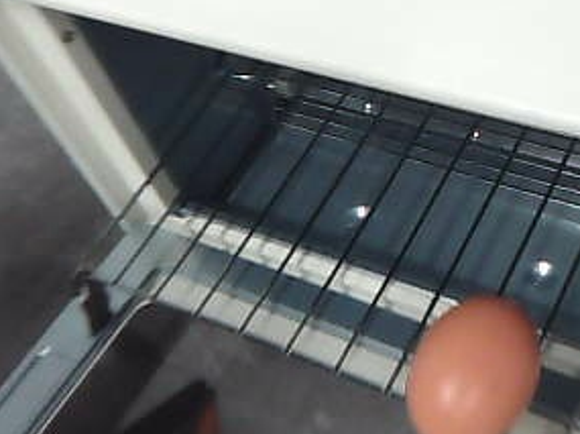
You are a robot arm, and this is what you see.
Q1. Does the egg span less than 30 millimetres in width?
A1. no

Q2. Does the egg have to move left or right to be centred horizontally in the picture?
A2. left

